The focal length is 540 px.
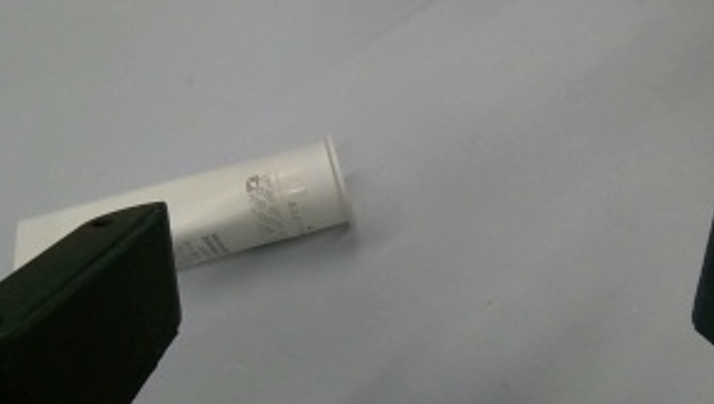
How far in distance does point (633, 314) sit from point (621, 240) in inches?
0.89

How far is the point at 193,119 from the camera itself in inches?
7.49

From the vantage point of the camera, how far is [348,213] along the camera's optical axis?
0.487 ft

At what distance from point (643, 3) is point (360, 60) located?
111 mm

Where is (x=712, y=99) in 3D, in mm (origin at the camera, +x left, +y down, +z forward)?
(-121, -35, 172)

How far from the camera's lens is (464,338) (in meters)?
0.14

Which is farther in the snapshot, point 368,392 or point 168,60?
point 168,60

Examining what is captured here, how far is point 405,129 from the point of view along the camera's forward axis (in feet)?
0.59

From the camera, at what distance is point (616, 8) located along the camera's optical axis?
0.20 m

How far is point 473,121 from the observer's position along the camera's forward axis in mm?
178

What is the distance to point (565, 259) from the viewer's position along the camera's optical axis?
15.0 cm

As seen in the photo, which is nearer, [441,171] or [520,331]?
[520,331]

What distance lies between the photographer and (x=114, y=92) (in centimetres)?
20.1

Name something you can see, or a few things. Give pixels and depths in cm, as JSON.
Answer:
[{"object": "white tube", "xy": [244, 205], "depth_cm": 14.4}]

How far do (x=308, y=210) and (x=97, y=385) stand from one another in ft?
0.26

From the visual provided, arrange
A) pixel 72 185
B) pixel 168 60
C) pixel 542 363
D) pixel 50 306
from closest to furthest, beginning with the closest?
pixel 50 306, pixel 542 363, pixel 72 185, pixel 168 60

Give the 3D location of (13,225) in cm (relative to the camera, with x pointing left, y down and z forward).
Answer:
(10.8, 0.8, 17.6)

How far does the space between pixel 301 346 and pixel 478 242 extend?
5.9 cm
